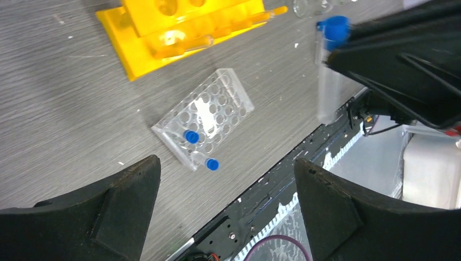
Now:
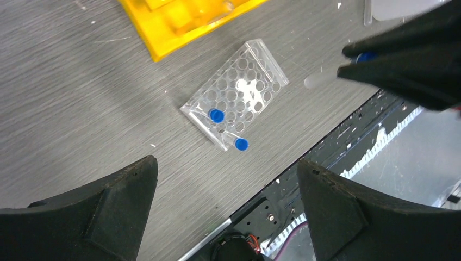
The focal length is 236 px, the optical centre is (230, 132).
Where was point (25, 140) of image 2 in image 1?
out of view
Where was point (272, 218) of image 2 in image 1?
[233, 237]
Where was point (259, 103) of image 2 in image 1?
[227, 126]
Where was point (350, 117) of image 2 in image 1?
[303, 141]
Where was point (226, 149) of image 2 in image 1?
[195, 168]
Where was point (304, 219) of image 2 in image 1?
[262, 236]
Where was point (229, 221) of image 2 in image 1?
[192, 240]
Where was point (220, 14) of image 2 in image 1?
[201, 45]
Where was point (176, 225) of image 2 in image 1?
hidden
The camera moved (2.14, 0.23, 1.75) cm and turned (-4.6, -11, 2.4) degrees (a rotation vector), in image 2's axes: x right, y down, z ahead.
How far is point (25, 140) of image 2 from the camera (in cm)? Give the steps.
In image 1: out of view, so can't triangulate
Depth ≈ 23.9 cm
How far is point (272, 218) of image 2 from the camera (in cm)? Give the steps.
In image 1: (233, 237)
Lens distortion: small
Without the rotation = (233, 237) rotated by (4.6, 11, -2.4) degrees = (282, 216)
Parallax in x = 282 - 272 = 10 px
Pixels from centre = 282 - 230 = 52 px
Depth = (focal length * move right - pixels from centre * move ahead) / parallax = (236 * 2.14 - 52 * 1.75) / 10 = (505.04 - 91) / 10 = 414.04 / 10 = 41.4 cm
